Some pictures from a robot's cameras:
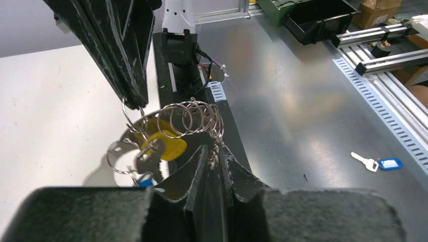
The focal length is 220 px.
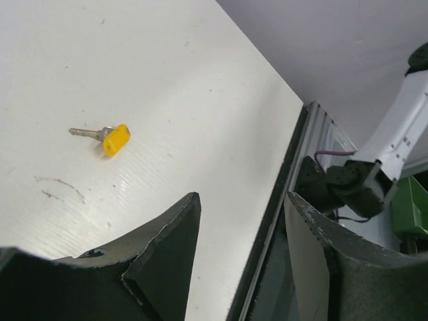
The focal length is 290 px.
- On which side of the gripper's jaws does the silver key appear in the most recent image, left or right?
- Left
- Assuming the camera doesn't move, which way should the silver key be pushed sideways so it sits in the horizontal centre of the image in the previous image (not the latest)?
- Left
